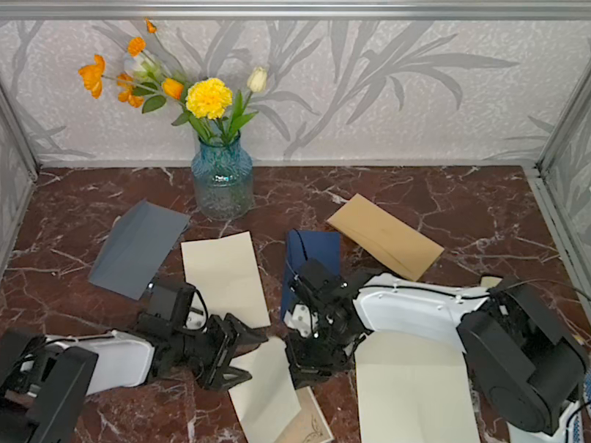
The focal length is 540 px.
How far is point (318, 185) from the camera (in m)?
1.200
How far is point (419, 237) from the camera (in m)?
1.107
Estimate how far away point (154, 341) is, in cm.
70.8
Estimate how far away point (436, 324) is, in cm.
58.6
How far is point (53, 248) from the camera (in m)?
1.089
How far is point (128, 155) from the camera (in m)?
1.260
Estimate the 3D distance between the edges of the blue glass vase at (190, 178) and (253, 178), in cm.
12.6
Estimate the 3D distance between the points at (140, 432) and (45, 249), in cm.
43.7
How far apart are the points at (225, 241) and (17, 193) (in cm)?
51.0
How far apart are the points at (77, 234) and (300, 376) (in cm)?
56.7
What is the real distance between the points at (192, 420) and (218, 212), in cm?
42.4
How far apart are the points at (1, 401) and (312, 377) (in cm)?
46.8
